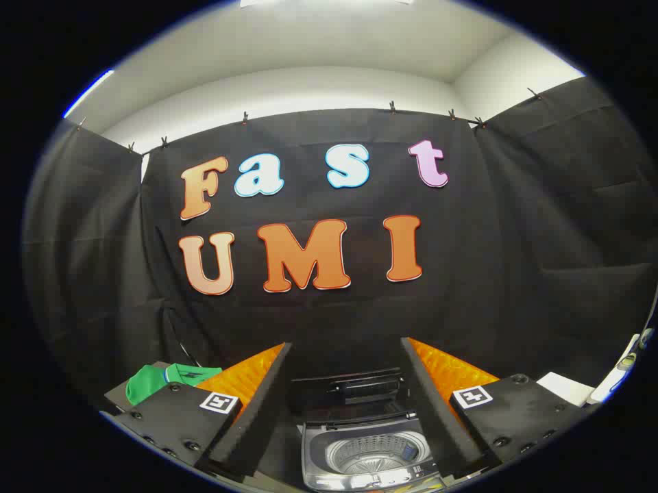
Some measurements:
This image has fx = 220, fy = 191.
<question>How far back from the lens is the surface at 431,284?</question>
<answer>~908 mm</answer>
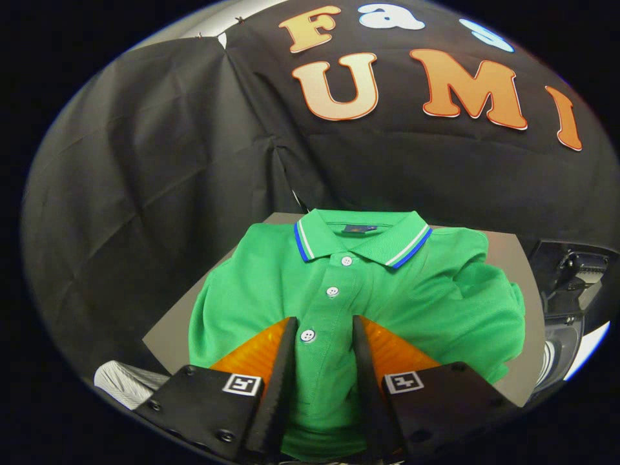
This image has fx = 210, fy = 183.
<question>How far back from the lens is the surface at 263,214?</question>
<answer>~816 mm</answer>
